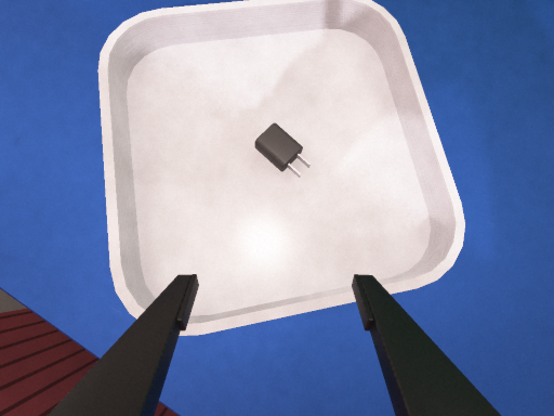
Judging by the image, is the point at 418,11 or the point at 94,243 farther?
the point at 418,11

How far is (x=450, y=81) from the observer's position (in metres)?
0.279

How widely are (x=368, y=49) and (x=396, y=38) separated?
37 mm

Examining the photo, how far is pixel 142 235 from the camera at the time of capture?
0.223 metres

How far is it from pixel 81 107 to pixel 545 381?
46.7 centimetres

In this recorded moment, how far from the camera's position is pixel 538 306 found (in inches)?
9.23

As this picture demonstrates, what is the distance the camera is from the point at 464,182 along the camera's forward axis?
10.06 inches

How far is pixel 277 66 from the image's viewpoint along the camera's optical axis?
0.267 meters

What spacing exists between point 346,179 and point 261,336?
0.153 metres

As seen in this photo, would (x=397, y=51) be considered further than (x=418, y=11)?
No

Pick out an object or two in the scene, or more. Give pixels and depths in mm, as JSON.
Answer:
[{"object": "plug", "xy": [280, 148], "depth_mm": 229}, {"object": "tray", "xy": [233, 196], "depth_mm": 235}]

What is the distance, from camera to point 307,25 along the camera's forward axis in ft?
0.892

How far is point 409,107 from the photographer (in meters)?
0.244

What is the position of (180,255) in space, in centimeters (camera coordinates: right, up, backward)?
(-8.0, -3.9, -22.2)

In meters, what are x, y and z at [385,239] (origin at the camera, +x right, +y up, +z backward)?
(0.095, -0.028, -0.236)

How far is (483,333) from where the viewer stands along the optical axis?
0.227m

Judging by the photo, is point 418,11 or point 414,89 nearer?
point 414,89
